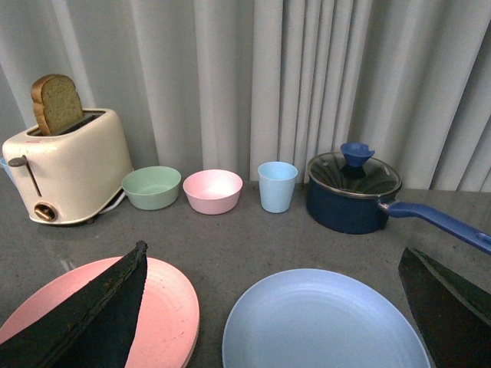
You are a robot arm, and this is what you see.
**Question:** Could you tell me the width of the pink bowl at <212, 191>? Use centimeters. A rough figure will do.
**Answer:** Around 11 cm, I'd say.

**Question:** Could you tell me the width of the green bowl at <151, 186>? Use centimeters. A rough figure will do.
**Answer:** Around 11 cm, I'd say.

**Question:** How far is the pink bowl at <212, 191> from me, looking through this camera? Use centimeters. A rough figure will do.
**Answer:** Its depth is about 64 cm.

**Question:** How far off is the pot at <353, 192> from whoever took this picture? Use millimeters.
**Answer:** 506 mm from the camera.

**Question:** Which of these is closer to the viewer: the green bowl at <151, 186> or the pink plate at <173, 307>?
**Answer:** The pink plate is nearer the lens.

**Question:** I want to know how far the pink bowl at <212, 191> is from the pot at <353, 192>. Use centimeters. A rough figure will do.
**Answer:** Roughly 28 cm in a straight line.

